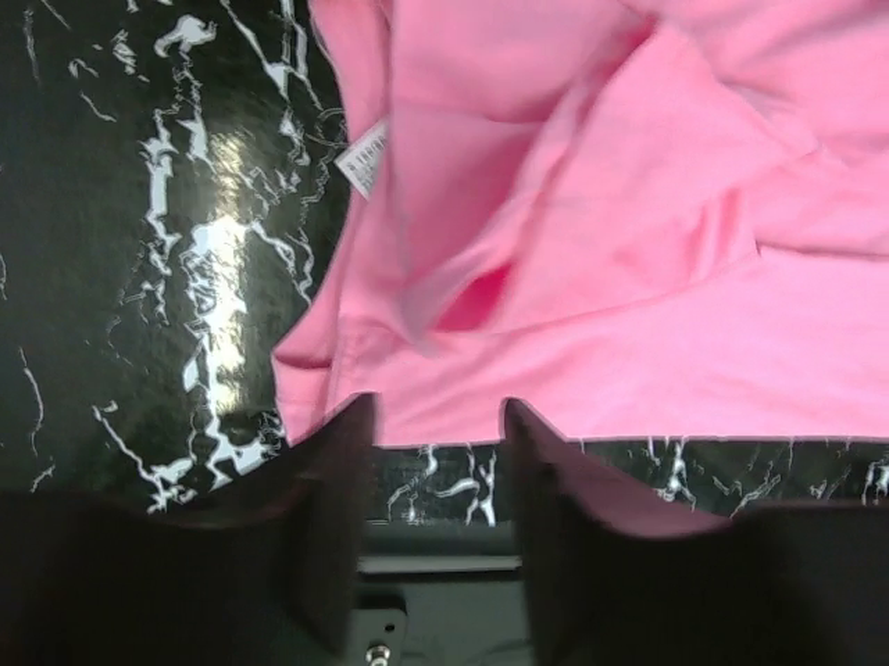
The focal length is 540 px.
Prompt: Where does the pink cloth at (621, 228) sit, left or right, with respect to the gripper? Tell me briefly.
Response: Looks like right.

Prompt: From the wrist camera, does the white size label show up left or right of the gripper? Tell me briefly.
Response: That's left.

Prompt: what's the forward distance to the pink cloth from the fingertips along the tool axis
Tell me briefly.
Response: Approximately 12.9 cm.

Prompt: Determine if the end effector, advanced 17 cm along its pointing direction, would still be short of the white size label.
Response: no

